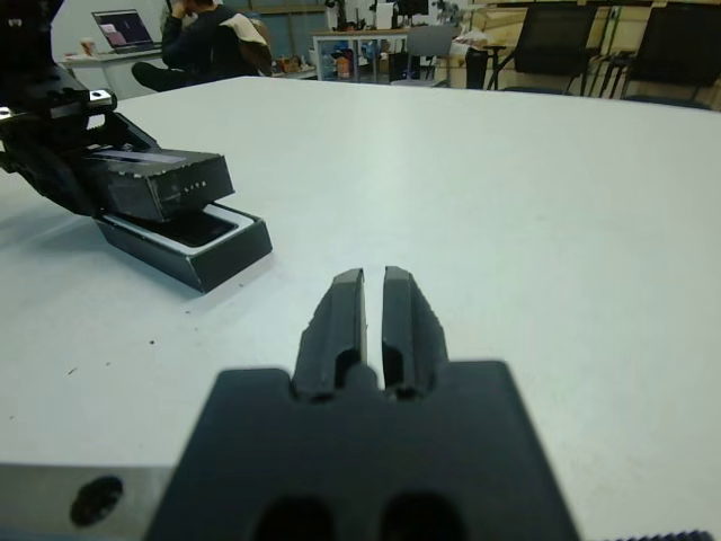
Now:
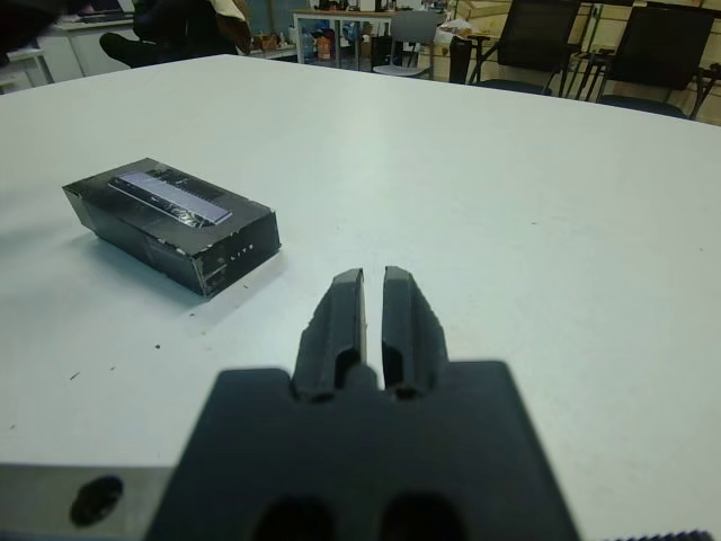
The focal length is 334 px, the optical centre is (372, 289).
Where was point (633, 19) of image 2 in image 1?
[653, 20]
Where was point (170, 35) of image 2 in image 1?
[196, 62]
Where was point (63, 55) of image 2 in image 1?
[97, 84]
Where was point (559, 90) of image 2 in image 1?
[580, 94]
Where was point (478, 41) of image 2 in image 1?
[494, 50]
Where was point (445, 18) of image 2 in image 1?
[460, 31]
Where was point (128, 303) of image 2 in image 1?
[130, 303]
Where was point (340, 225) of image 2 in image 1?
[341, 226]
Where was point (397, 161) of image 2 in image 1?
[403, 164]
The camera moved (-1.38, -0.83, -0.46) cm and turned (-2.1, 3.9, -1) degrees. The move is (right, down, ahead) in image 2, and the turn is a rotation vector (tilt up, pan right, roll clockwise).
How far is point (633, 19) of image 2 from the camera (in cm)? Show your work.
In image 1: (653, 20)
Lens distortion: too large to triangulate
Depth by eye ≈ 164.0 cm
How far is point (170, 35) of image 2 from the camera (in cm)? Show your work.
In image 1: (196, 62)
Lens distortion: small
Without the rotation = (196, 62) rotated by (2.1, -3.9, 1) degrees = (165, 31)
Shift in x = 165 - 170 = -5 px, too small to triangulate
Depth by eye ≈ 172.3 cm
